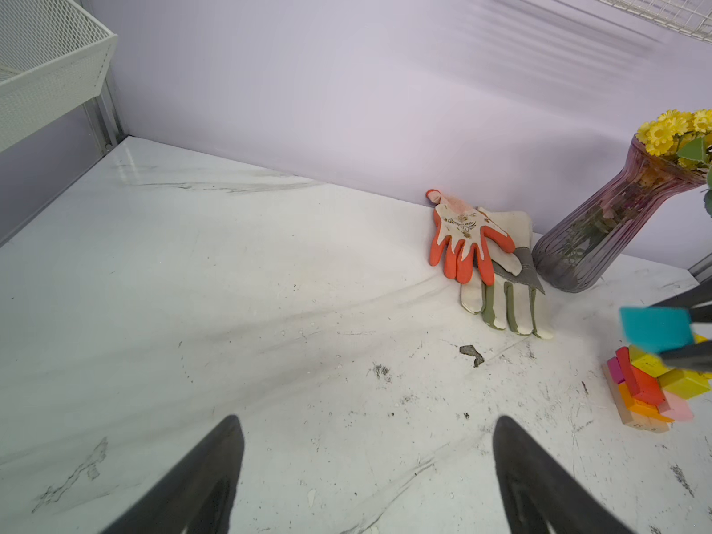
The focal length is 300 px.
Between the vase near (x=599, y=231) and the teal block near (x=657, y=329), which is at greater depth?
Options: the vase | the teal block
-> the vase
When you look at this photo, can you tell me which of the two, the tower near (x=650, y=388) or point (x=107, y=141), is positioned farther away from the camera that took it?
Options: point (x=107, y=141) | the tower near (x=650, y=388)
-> point (x=107, y=141)
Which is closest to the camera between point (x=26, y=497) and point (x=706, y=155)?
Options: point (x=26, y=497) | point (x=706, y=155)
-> point (x=26, y=497)
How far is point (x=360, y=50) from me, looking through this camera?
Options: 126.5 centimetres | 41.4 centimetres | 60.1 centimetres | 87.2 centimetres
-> 41.4 centimetres
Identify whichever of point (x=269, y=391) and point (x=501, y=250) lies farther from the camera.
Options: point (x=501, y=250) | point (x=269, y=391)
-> point (x=501, y=250)
